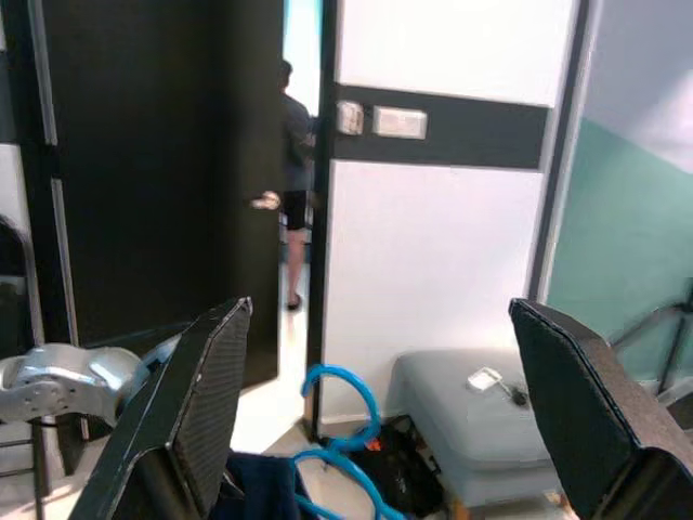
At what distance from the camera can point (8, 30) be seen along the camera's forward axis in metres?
1.013

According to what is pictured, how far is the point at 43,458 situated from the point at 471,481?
1.105 metres

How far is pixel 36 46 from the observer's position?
1052mm

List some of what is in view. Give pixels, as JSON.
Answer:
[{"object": "person", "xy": [295, 152]}]

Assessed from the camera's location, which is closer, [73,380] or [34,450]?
[73,380]

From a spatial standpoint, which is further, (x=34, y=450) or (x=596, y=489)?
(x=34, y=450)

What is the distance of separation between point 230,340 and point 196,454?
0.026 meters

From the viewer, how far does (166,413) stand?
0.071 metres

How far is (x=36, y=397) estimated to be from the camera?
392 millimetres

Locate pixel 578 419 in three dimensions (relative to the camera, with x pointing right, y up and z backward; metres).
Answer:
(0.041, -0.030, -0.077)

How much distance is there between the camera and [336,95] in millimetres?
1259

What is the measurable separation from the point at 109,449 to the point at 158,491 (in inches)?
0.44

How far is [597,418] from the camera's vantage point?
0.072m

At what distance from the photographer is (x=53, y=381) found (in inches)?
15.54

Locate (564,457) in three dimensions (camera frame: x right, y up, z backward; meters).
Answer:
(0.042, -0.039, -0.082)

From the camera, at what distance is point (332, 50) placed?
1233mm

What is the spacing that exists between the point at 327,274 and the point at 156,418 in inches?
48.05
